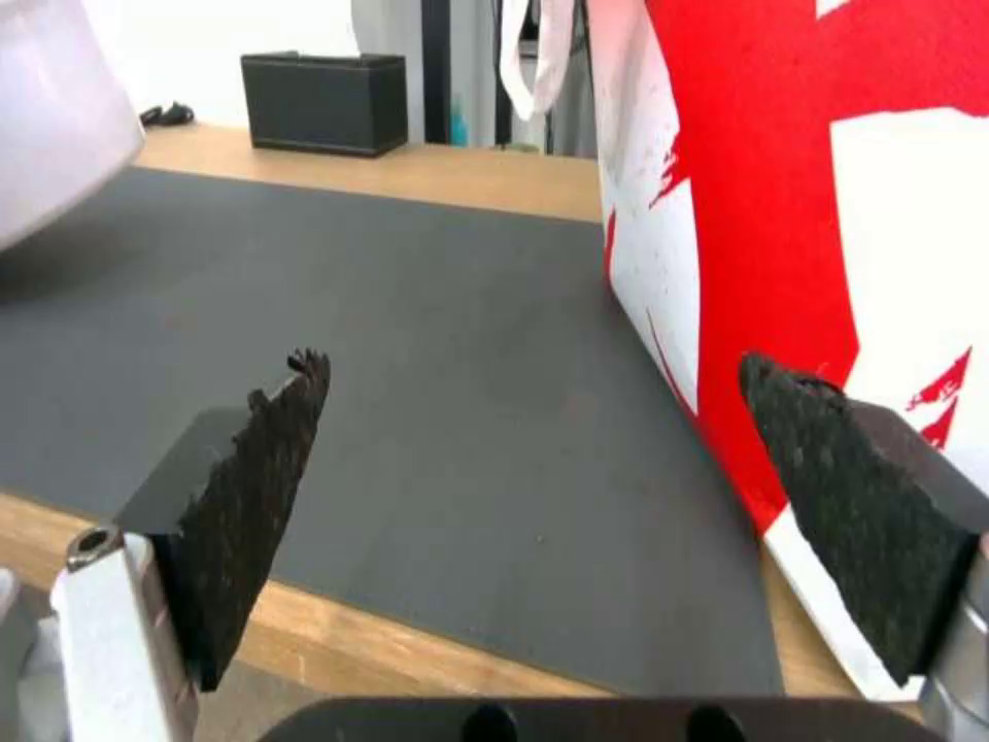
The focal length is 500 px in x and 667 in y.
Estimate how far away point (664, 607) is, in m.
0.199
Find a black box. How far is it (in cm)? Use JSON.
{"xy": [310, 104], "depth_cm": 70.6}
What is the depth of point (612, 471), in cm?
25.5
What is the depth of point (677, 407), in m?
0.296
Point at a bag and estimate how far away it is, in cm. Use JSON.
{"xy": [794, 147], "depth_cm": 14.5}
